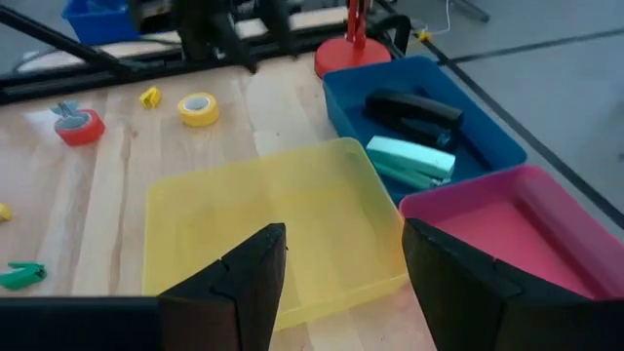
[INFO] the black stapler at (414,110) distance from lens: 45.4 centimeters
[INFO] range to point (188,204): 39.3 centimeters
[INFO] point (441,96) minus point (348,231) depth: 11.3 centimeters
